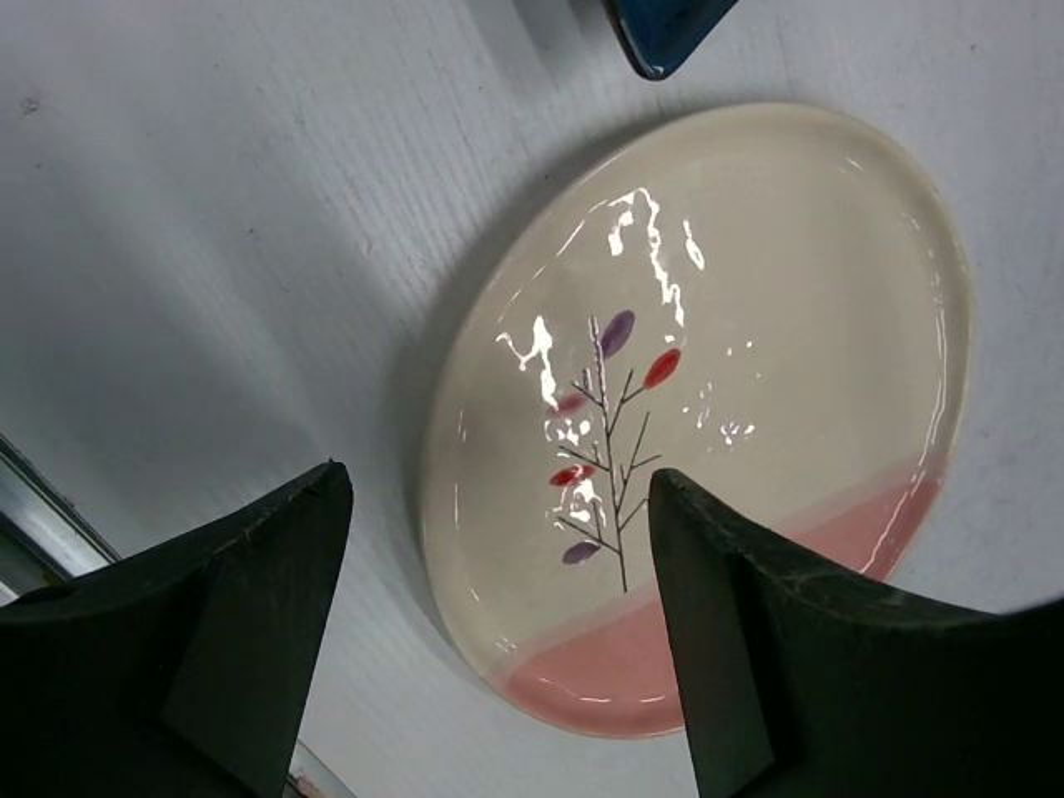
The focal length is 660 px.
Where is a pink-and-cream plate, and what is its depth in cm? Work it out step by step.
Pixel: (737, 308)
Endpoints: (436, 596), (948, 218)
Size in pixels = √((948 − 436)² + (596 − 218)²) = 636 px
Physical size ≈ 20.4 cm
Depth = focal length × physical size / size in pixels = 660 × 20.4 / 636 = 21.2 cm
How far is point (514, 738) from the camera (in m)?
0.226
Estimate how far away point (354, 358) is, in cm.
16.5
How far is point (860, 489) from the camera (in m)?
0.253
